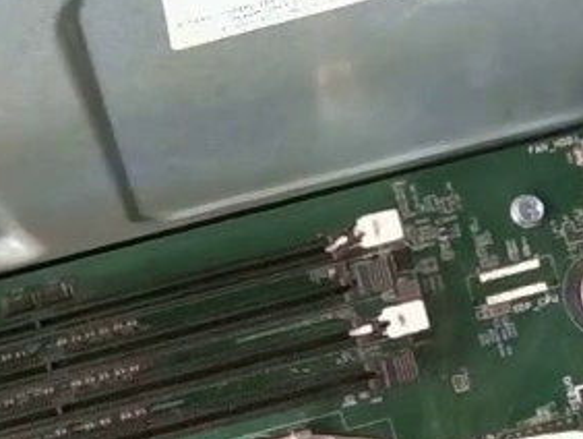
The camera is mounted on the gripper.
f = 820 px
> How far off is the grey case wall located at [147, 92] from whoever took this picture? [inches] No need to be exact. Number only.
4
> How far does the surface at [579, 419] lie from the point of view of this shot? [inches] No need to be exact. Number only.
8
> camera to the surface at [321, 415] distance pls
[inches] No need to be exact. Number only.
7
